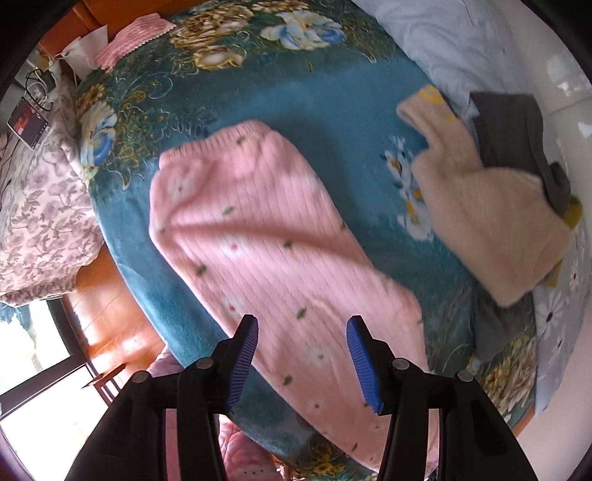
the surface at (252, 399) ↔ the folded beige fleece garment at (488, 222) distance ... 49.2 centimeters.
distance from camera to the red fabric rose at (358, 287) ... No red fabric rose in view.
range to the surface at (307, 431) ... 32.0 centimeters.
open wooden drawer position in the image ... Not in view.
